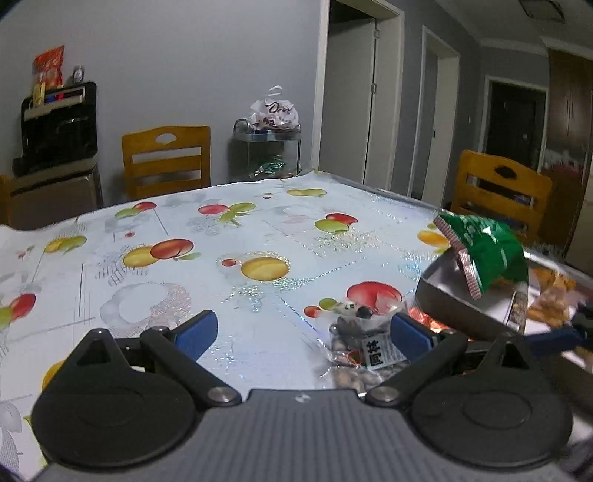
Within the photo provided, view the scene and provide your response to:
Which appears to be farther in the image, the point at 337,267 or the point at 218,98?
the point at 218,98

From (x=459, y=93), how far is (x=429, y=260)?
3.457m

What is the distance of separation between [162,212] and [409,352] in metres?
0.484

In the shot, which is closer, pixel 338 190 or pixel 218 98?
pixel 338 190

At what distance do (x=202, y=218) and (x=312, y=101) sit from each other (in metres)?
1.499

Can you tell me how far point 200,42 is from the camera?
1.059 metres

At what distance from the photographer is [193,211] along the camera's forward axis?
1.555 feet

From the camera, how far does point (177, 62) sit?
1.049m

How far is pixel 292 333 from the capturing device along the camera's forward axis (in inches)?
8.94

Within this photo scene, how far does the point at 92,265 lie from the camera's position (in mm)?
288

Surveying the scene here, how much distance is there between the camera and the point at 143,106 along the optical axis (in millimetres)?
1051

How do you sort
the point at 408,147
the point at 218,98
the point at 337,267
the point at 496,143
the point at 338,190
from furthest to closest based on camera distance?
the point at 496,143 → the point at 408,147 → the point at 218,98 → the point at 338,190 → the point at 337,267

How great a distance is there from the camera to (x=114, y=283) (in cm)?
26.3

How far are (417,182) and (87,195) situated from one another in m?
3.212

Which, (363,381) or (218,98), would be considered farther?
(218,98)

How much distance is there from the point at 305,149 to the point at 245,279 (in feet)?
5.293

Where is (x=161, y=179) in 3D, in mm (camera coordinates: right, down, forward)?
(-685, -335, 1199)

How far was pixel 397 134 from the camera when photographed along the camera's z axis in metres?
2.236

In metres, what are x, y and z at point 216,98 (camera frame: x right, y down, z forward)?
(-0.447, -0.789, 1.256)

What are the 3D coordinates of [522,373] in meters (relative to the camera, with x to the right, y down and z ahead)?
(0.064, 0.036, 0.054)

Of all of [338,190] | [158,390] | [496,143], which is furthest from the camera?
[496,143]

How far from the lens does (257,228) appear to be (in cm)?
42.0

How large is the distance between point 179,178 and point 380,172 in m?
1.817
